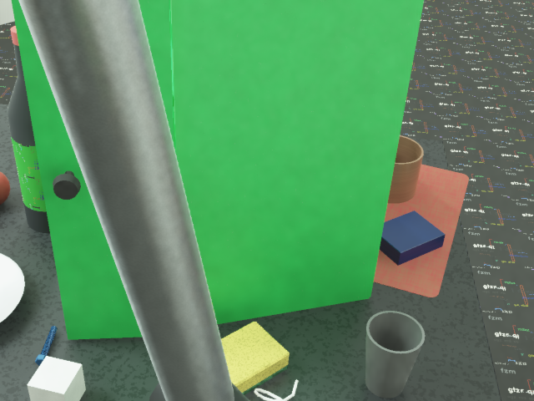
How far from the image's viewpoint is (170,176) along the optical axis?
1.459 feet

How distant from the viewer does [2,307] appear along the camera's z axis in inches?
35.72

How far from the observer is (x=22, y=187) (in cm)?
101.4

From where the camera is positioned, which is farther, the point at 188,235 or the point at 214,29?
the point at 214,29

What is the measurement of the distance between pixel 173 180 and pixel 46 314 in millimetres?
540

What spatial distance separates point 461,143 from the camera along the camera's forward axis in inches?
120.46

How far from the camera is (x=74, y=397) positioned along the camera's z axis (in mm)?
792

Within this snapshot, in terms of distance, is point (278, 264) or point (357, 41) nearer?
point (357, 41)

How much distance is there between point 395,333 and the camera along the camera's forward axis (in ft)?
2.744

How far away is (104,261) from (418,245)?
45.8 cm

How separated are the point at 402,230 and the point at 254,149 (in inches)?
14.37

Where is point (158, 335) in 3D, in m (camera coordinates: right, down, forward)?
(-0.080, 0.100, 0.529)

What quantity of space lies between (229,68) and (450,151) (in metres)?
2.432

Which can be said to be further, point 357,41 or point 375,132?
point 375,132

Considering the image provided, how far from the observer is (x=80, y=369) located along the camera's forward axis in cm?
79.4

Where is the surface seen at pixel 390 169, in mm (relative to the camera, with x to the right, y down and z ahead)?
(146, -37, 843)

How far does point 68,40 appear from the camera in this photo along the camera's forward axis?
36.0 centimetres
